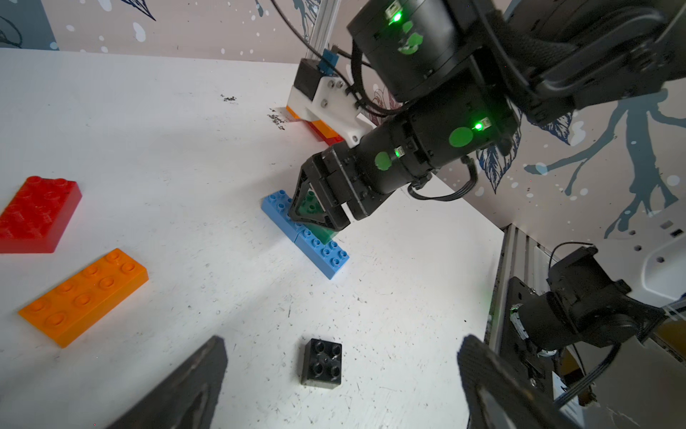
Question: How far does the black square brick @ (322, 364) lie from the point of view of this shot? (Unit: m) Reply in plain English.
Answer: Relative to the camera, the black square brick @ (322, 364) sits at a depth of 0.212 meters.

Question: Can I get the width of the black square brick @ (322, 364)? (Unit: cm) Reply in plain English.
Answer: The width of the black square brick @ (322, 364) is 3.4 centimeters.

